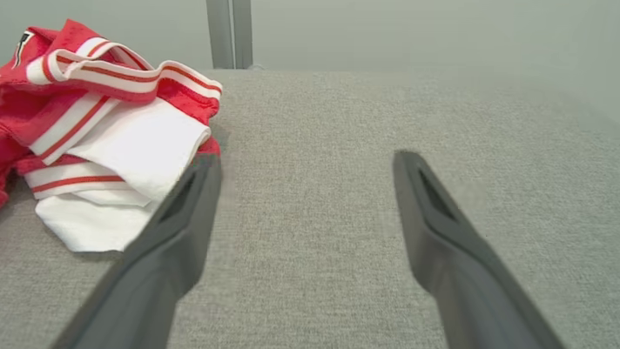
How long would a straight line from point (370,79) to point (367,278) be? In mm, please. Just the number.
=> 267
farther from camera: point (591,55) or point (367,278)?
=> point (591,55)
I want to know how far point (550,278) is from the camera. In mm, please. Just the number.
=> 251
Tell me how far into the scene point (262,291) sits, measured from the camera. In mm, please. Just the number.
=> 229
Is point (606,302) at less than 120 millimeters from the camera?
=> no
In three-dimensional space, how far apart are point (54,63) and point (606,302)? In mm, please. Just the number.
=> 324
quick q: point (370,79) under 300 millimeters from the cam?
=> no
